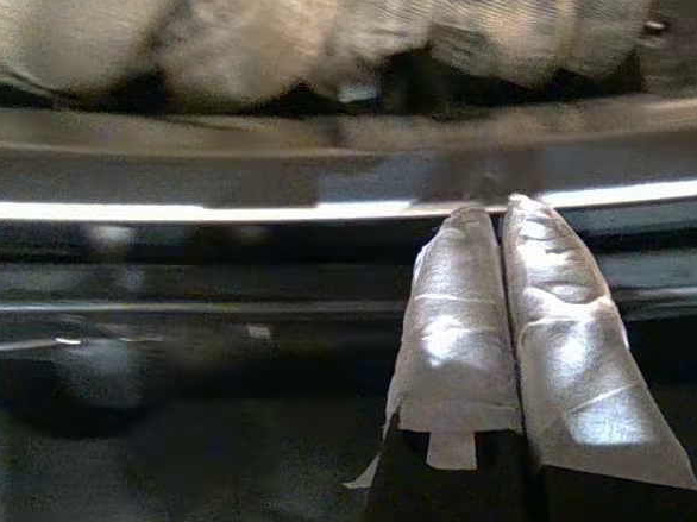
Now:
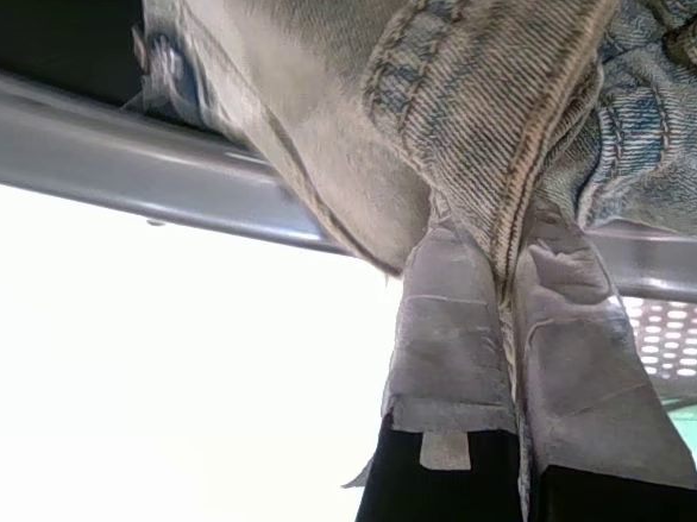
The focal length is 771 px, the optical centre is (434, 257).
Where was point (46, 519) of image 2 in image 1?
out of view
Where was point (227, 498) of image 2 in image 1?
out of view
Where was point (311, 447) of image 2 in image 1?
out of view
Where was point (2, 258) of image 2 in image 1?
out of view
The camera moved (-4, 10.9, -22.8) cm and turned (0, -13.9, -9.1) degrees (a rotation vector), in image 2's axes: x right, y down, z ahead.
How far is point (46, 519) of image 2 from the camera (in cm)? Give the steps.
In image 1: out of view, so can't triangulate
Depth ≈ 70.7 cm
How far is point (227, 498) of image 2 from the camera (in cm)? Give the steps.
In image 1: out of view, so can't triangulate
Depth ≈ 70.7 cm
